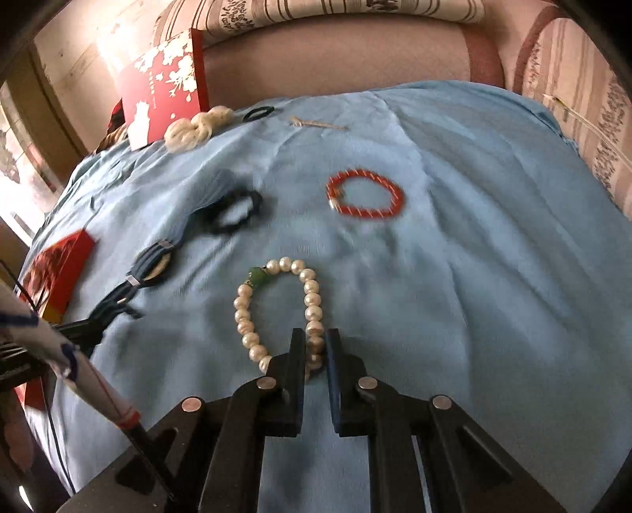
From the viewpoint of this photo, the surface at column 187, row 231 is 19.6 cm away.
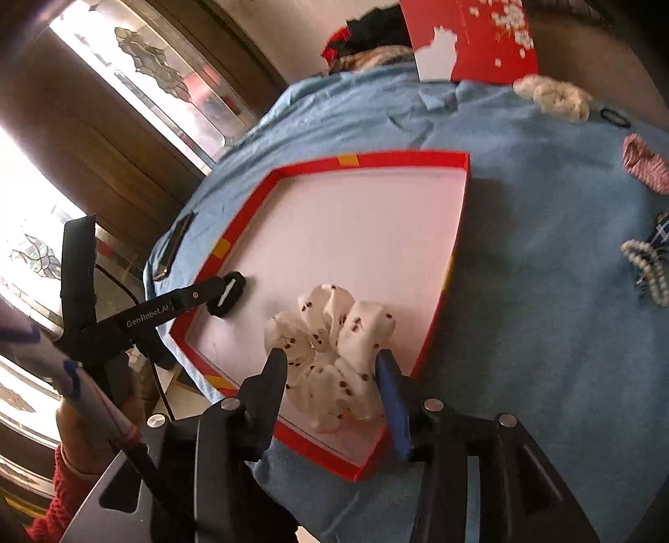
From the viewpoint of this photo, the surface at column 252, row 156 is 45.8 cm away.
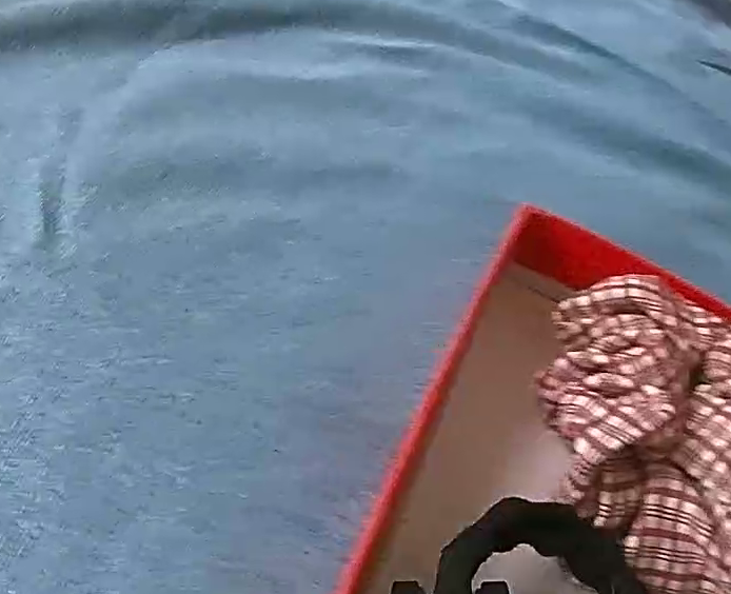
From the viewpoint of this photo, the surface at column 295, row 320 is 17.1 cm away.
